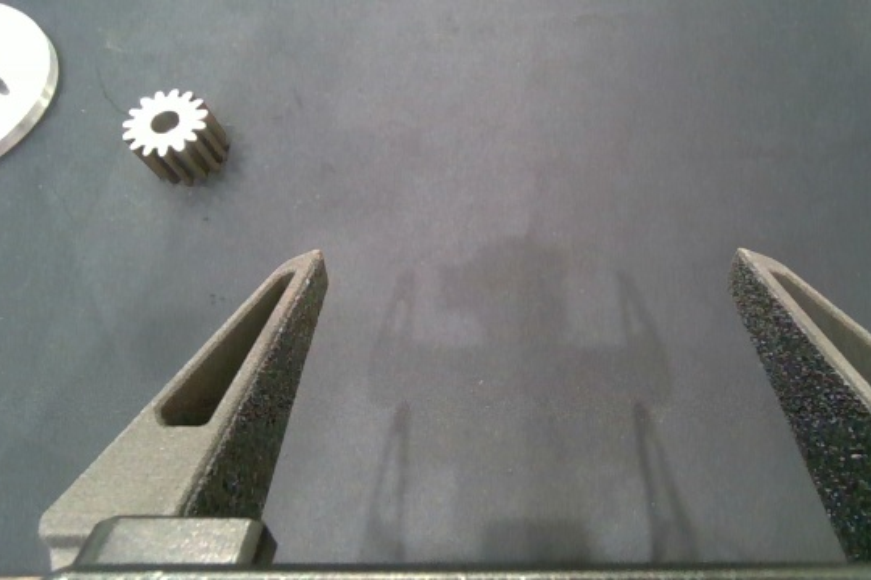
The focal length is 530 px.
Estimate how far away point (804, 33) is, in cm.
30.9
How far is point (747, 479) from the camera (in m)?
0.213
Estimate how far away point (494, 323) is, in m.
0.242
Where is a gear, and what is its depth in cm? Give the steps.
Pixel: (176, 137)
Edge pixels: (148, 166), (206, 108)
Size in the image = √((206 − 148)² + (166 − 108)²) = 82 px
Actual size ≈ 4.1 cm
Distance from the camera = focal length × actual size / size in the image = 530 × 4.1 / 82 = 26.5 cm
